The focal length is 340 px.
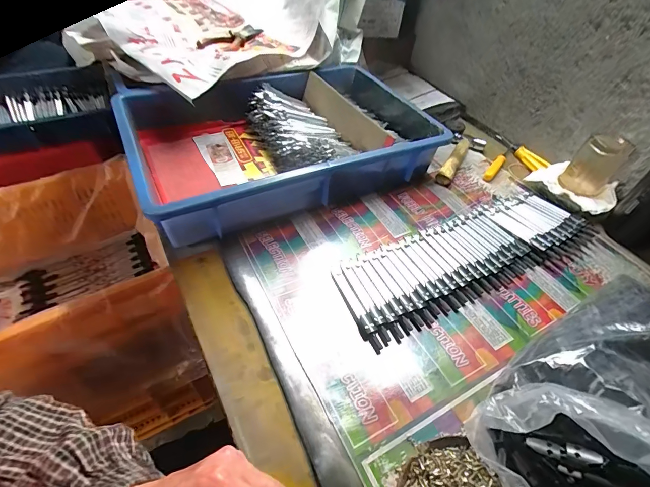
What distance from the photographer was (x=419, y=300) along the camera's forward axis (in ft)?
1.256

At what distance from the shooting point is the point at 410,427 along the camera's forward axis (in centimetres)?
30.0

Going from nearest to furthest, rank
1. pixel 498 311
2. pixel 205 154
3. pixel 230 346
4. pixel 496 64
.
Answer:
pixel 230 346
pixel 498 311
pixel 205 154
pixel 496 64

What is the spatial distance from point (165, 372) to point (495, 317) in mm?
618

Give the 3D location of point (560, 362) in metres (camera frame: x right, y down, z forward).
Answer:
(0.202, 0.103, 0.290)

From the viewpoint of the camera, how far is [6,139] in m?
0.766

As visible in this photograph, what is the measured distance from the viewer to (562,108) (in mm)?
547

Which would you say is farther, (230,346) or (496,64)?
(496,64)

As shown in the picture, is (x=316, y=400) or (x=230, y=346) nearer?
(x=316, y=400)

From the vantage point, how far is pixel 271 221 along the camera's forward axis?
1.483ft

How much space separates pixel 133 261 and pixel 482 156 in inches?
30.51

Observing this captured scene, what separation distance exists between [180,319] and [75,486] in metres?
0.418

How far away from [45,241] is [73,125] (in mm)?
297

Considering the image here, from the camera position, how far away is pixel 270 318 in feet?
1.183

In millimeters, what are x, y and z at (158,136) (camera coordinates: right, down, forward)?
(-283, -182, 574)

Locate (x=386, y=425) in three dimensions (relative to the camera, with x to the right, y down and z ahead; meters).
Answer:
(0.055, 0.163, 0.301)

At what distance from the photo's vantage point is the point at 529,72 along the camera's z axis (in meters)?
0.568

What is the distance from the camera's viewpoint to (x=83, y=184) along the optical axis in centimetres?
69.6

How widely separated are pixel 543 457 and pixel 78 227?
888 millimetres

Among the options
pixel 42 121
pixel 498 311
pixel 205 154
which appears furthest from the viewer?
pixel 42 121

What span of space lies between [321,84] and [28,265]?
0.718m

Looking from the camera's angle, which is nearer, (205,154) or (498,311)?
(498,311)

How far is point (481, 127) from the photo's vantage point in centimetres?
69.0
